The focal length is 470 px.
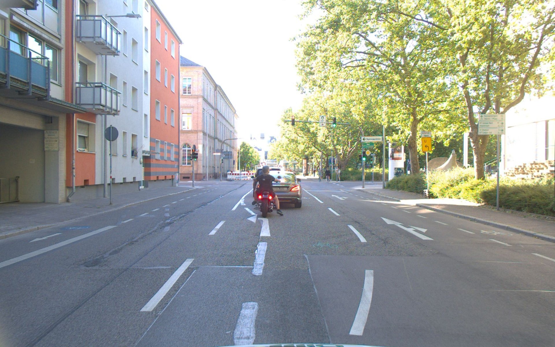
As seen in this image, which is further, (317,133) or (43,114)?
(317,133)

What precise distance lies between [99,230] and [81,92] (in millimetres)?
9568

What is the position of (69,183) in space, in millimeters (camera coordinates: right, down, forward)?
(-8882, 495, 19515)

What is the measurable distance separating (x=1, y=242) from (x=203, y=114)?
51452mm

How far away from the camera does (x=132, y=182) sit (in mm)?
28850

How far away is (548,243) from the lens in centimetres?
1070

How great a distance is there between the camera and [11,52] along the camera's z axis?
12.8 metres

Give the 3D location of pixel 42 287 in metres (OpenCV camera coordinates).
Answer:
(-3.22, 1.51, 6.29)

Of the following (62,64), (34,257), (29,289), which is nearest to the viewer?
(29,289)

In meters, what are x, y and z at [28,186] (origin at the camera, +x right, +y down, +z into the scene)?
(-10.36, 0.62, 19.07)

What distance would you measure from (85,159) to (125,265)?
14.8 metres

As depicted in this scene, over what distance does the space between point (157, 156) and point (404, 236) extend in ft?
88.1

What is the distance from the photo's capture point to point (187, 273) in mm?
6917

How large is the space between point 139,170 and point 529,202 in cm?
2212

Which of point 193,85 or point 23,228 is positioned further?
point 193,85

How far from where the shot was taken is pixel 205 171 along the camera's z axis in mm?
61726

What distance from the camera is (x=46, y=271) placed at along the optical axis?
7315 millimetres

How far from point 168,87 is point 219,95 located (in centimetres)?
3717

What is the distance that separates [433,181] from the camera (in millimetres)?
25588

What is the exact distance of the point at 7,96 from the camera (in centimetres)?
1447

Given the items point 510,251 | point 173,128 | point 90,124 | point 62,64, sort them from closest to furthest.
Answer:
1. point 510,251
2. point 62,64
3. point 90,124
4. point 173,128

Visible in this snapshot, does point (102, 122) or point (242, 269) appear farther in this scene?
point (102, 122)

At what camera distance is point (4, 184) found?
18.8 meters
